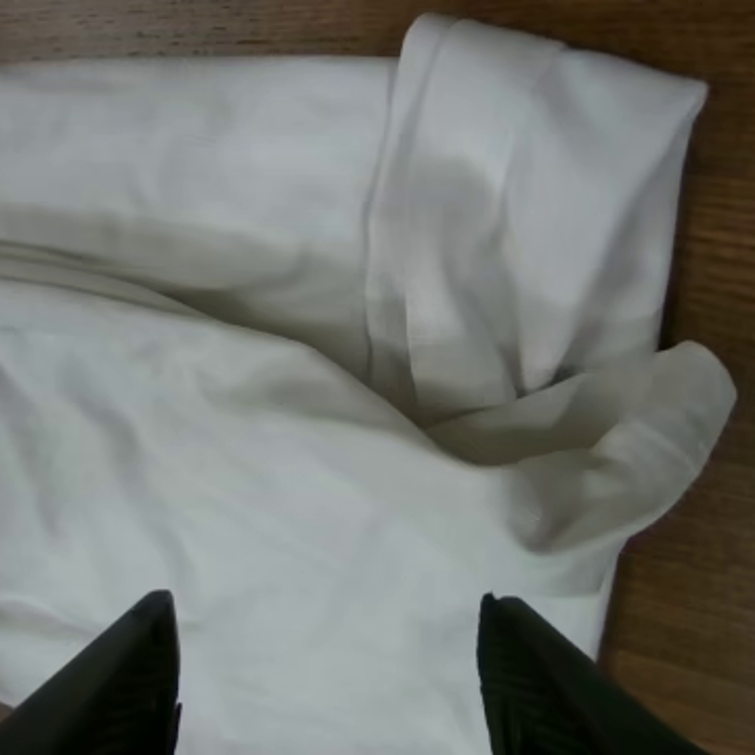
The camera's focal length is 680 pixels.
- left or right of the jaws: the fabric at (185, 326)
- left
- Distance of the fabric at (185, 326) from the lens? Round it.
- 8 inches
